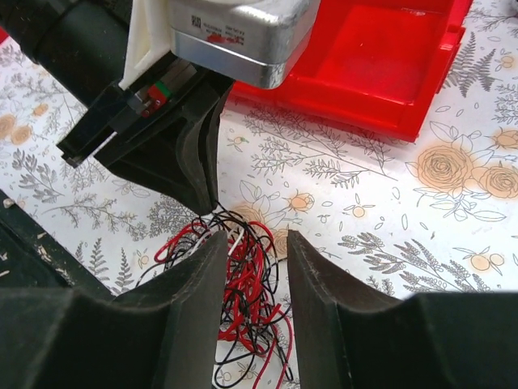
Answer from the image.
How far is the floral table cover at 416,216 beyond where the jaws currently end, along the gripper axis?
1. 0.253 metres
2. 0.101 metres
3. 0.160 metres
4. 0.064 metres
4. 0.064 metres
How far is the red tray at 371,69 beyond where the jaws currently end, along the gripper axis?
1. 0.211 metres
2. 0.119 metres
1. 0.211 metres
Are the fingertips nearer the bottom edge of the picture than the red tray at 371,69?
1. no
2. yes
2. yes
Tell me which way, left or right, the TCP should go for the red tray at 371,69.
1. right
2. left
1. right
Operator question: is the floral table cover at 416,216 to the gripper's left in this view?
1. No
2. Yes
1. No
